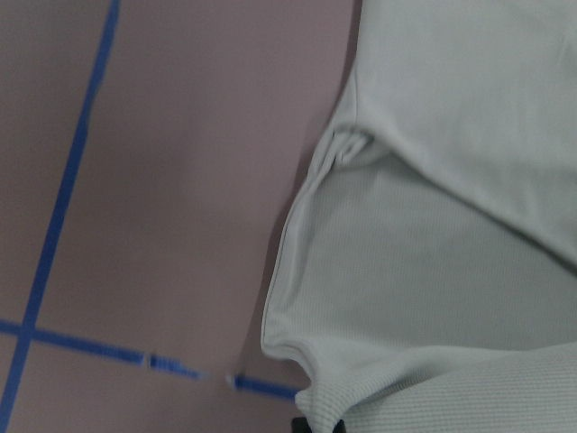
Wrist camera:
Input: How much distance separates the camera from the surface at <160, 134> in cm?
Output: 34.3
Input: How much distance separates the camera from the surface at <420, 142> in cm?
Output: 36.0
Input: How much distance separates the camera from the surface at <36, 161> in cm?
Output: 33.2
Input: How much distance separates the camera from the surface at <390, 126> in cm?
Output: 35.8
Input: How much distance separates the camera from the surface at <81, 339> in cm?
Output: 32.9
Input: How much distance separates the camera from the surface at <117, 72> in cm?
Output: 34.1
